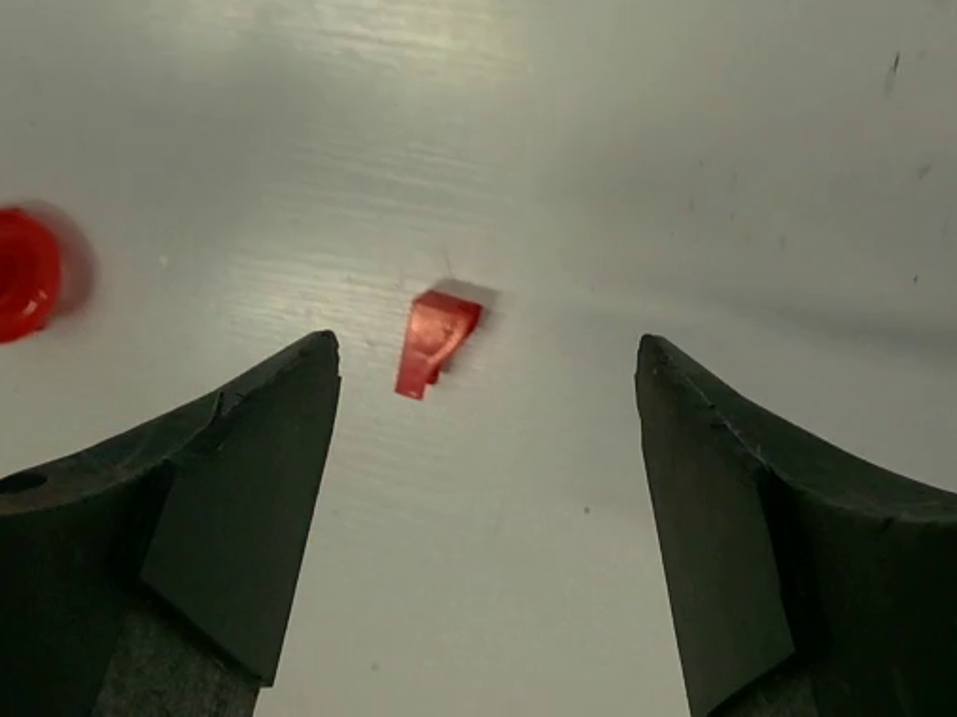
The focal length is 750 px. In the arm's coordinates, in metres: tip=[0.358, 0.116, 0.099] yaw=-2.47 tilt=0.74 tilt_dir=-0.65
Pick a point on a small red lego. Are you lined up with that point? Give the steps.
Small red lego: at (435, 341)
Spot straight below the gripper: (558, 273)
Error right in the image ≈ -0.035 m
Error up in the image ≈ -0.020 m
Image right, in the arm's axes = (cos(yaw), sin(yaw)) = (cos(-2.47), sin(-2.47)) = (-0.783, -0.622)
Image up, in the arm's axes = (-sin(yaw), cos(yaw)) = (0.622, -0.783)
Move = error right × image right + error up × image up = -0.035 × (-0.783, -0.622) + (-0.020) × (0.622, -0.783) = (0.015, 0.037) m
New position = tip + move = (0.358, 0.116) + (0.015, 0.037) = (0.373, 0.153) m
Distance to move = √(0.015² + 0.037²) = 0.040 m
Lined up (within 0.02 m)? 0.040 ≥ 0.02, so no
